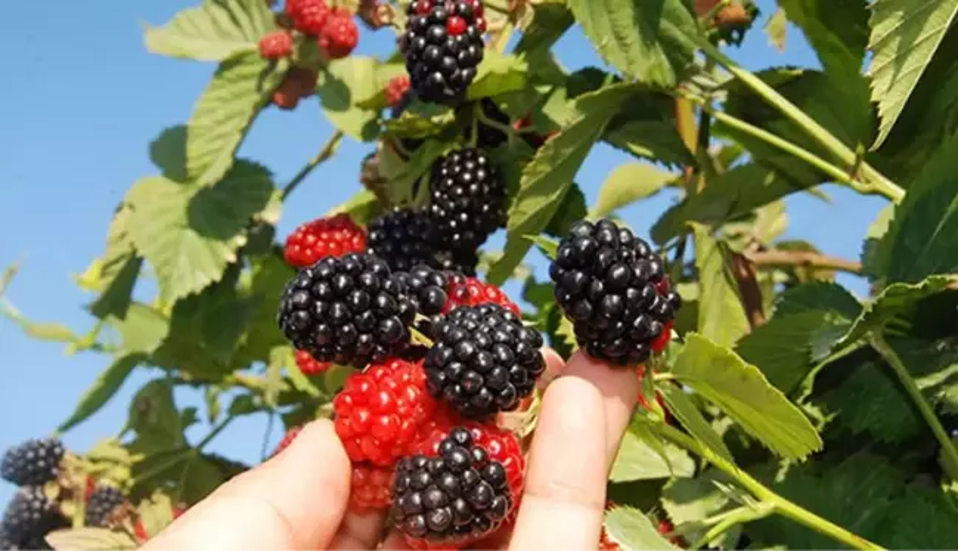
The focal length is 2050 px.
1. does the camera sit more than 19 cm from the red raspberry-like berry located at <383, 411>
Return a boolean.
true
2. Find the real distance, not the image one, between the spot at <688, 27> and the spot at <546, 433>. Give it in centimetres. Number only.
11.7
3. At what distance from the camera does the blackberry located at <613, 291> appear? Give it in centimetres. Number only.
36.7
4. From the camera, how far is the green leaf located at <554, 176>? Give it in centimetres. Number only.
45.5
